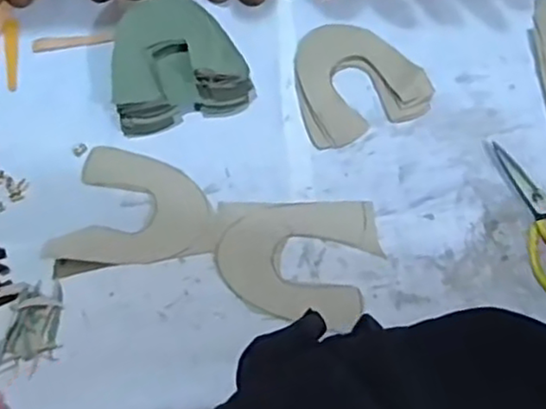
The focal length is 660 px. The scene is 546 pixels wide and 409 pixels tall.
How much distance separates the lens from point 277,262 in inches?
30.27

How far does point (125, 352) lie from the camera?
28.67 inches

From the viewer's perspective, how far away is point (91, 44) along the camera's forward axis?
89.8 cm

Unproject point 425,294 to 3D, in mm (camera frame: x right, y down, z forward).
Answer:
(171, 101, 752)

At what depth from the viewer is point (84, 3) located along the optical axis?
92.6cm

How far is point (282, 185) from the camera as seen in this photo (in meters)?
0.81

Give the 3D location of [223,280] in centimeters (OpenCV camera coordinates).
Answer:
(-5.7, 8.7, 76.1)

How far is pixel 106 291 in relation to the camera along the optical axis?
757 millimetres

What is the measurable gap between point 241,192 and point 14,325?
11.88 inches

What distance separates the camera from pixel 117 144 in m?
0.83

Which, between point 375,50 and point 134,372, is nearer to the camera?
point 134,372

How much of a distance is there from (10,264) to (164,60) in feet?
1.05

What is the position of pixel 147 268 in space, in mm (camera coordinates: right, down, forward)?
(-147, 75, 769)

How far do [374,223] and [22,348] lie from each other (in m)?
0.42

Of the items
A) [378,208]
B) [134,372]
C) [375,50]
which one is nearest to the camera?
[134,372]

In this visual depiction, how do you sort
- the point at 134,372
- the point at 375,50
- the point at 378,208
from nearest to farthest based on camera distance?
the point at 134,372 < the point at 378,208 < the point at 375,50

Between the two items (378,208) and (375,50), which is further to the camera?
(375,50)

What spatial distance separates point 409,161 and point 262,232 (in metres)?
0.21

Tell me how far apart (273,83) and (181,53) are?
12.7 centimetres

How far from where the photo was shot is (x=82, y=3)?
3.036 feet

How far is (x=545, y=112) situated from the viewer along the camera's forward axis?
2.776 ft

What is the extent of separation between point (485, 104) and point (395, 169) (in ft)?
0.51

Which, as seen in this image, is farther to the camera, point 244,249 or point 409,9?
point 409,9
